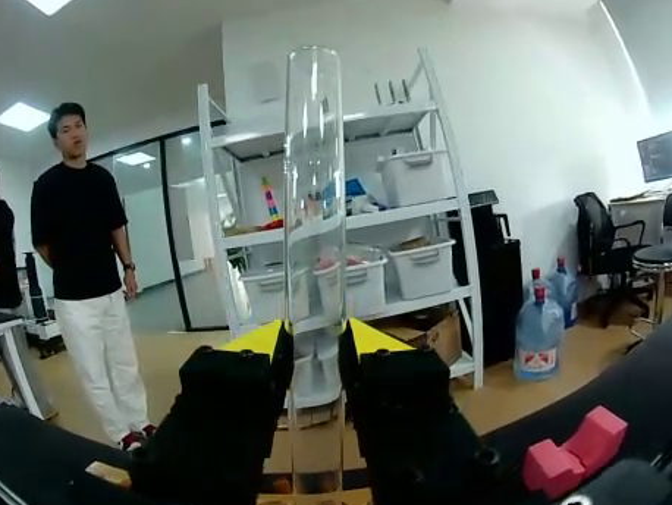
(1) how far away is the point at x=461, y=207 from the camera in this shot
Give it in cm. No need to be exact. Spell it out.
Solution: one hundred thirty-two centimetres
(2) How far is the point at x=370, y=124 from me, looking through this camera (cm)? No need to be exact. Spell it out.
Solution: one hundred forty-six centimetres
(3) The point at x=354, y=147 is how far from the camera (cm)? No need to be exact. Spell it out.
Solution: one hundred seventy-eight centimetres
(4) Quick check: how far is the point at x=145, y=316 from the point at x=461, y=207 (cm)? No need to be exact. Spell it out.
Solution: three hundred seventy-four centimetres
